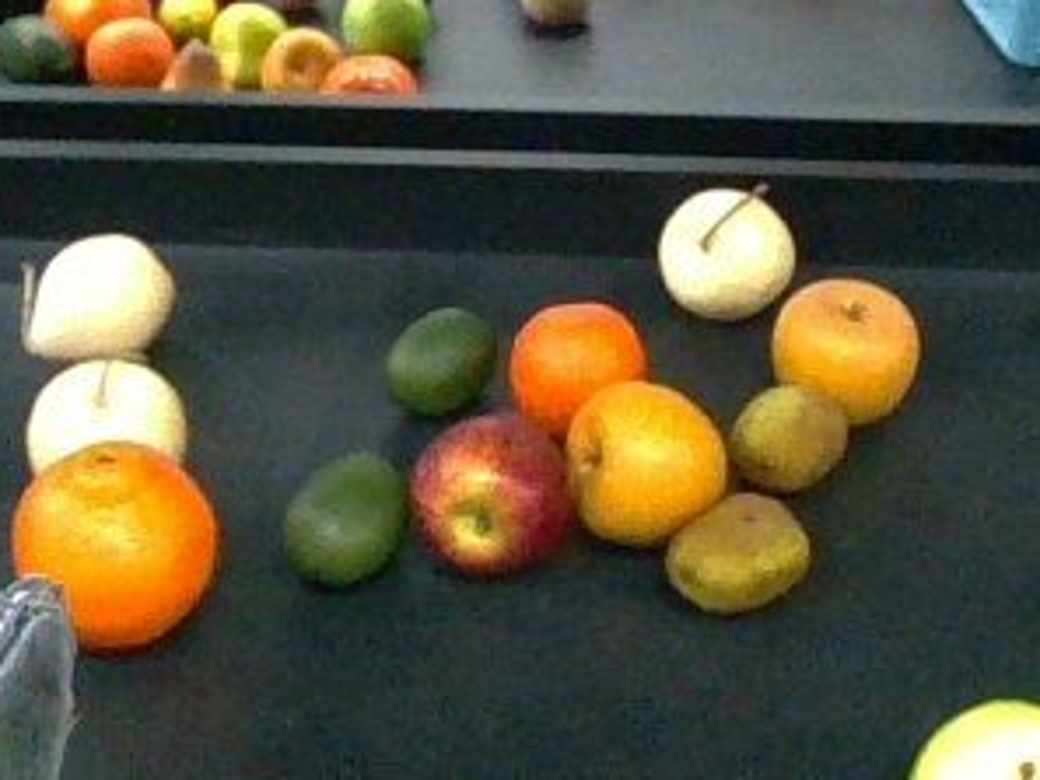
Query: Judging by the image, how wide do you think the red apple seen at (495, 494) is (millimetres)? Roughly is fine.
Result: 80
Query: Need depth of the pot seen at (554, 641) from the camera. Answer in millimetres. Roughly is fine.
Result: not in this picture
